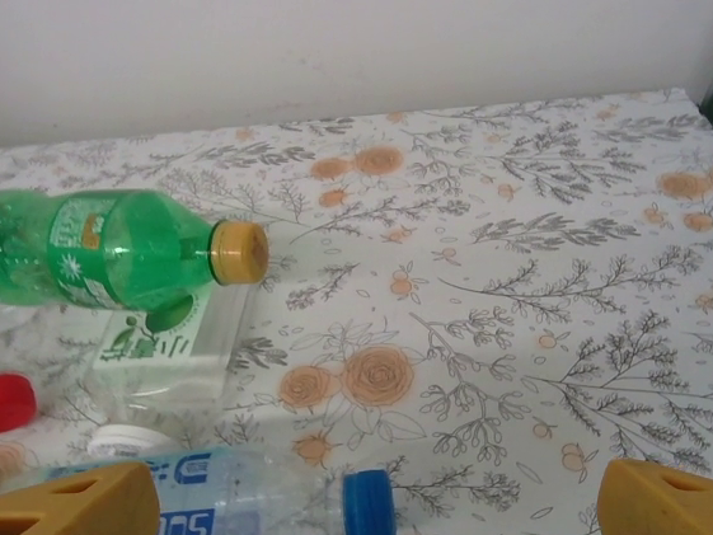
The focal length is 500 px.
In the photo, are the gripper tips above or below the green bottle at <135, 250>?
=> The gripper tips appear below the green bottle at <135, 250> in the photo.
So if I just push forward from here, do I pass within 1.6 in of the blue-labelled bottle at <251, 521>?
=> no
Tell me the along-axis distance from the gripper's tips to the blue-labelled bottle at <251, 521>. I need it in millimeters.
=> It's 60 mm.
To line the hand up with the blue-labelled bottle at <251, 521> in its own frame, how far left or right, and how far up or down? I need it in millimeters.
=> Move 46 mm left and 80 mm down.
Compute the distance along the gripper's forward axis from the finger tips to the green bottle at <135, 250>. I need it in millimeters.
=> Estimated 148 mm.
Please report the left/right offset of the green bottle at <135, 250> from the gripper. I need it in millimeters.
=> Around 111 mm left.
